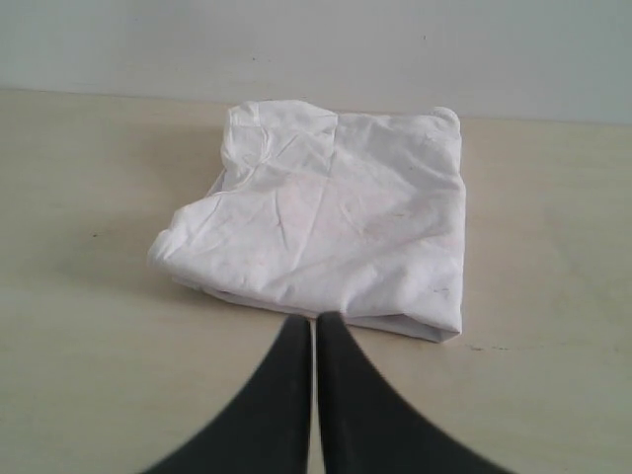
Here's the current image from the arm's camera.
Work out how far point (369, 304) is from the camera's viewpoint. No need to be exact.
345 millimeters from the camera.
Work out how far point (495, 30) is from the camera's viewpoint. No need to be exact.
569 millimeters from the camera.
Work out how far point (104, 331) is from the camera's viewpoint. No need to be exact.
356 millimeters from the camera.
